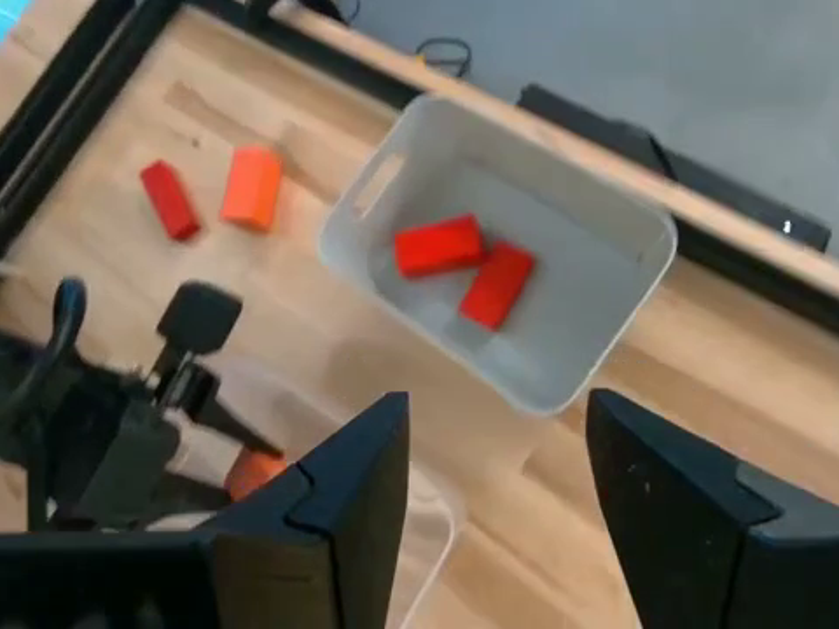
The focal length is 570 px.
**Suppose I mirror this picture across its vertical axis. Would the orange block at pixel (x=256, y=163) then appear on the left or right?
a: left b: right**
b: right

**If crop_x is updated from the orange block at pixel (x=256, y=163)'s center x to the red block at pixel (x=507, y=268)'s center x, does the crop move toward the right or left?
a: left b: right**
b: right

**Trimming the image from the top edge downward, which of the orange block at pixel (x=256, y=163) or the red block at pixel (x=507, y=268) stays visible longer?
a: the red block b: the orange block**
a: the red block

